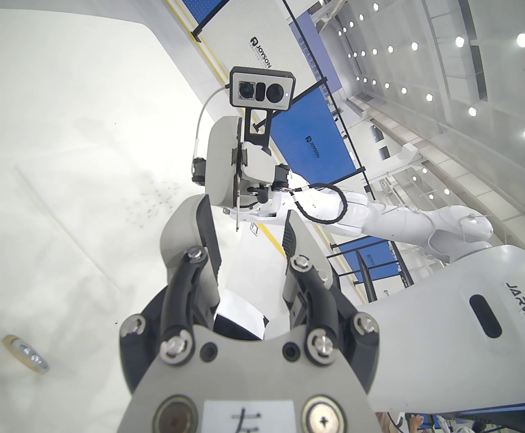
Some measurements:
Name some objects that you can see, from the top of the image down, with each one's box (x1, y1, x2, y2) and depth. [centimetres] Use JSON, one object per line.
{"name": "blue partition panel", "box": [183, 0, 221, 23], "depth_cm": 216.5}
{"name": "white partition panel", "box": [202, 0, 315, 96], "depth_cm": 222.8}
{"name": "blue partition panel", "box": [290, 11, 342, 98], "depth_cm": 388.9}
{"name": "blue partition panel", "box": [271, 88, 356, 183], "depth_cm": 289.6}
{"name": "blue partition panel", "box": [341, 237, 399, 283], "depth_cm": 295.7}

